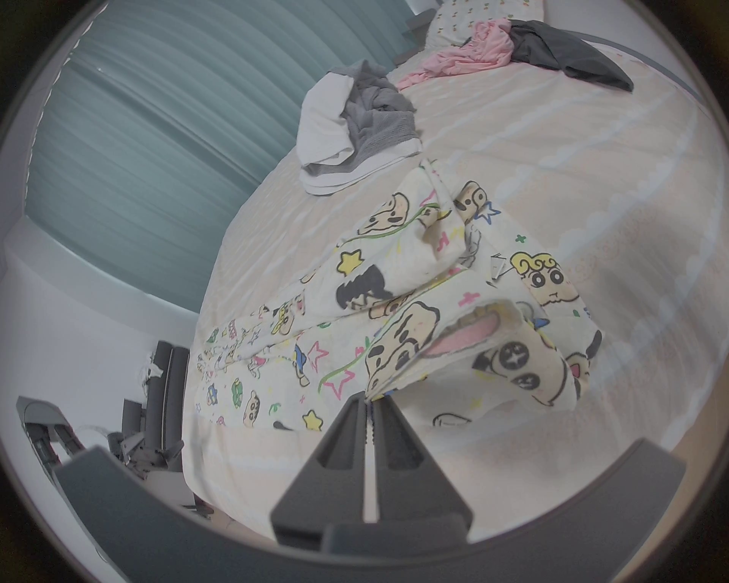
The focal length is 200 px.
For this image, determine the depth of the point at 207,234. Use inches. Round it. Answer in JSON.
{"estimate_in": 53}
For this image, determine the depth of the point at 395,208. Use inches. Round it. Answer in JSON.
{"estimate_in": 6}
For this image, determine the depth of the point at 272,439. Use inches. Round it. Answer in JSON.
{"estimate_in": 7}
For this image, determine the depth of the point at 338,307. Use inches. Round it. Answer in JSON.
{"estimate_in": 5}
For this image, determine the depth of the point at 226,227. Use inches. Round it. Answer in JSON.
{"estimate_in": 54}
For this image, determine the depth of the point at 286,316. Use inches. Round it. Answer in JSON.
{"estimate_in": 8}
